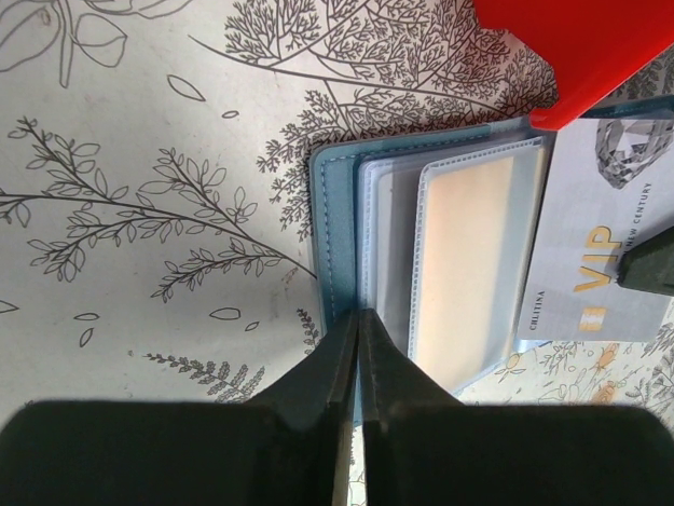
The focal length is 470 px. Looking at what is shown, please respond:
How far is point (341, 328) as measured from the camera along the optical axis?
0.120 m

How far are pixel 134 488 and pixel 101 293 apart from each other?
0.306 ft

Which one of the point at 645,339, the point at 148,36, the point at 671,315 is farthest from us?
the point at 671,315

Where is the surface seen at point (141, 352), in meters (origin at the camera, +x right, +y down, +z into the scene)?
(-0.050, 0.026, 0.123)

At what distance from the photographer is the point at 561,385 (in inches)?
9.64

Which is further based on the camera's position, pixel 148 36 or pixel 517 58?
pixel 517 58

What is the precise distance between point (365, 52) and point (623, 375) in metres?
0.271

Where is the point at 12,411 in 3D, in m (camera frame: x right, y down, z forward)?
(-0.076, 0.037, 0.113)

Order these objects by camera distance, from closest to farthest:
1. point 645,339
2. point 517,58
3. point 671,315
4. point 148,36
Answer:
point 148,36 → point 517,58 → point 645,339 → point 671,315

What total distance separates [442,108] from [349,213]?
0.147ft

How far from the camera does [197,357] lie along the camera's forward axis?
0.131m

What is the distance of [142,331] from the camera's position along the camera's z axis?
12.1cm

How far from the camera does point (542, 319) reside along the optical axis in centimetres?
17.0

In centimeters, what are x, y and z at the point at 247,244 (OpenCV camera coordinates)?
(-2.4, -0.2, 12.6)

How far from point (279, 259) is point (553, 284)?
10.0 centimetres

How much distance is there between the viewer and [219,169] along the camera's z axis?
11.6 centimetres

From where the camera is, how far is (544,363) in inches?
8.92

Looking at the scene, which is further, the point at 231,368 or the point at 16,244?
the point at 231,368

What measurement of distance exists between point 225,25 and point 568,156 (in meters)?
0.106

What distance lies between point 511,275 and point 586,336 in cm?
4.3

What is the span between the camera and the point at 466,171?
13.0 cm

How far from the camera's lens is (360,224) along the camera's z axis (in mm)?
131

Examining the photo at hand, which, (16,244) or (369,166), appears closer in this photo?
(16,244)
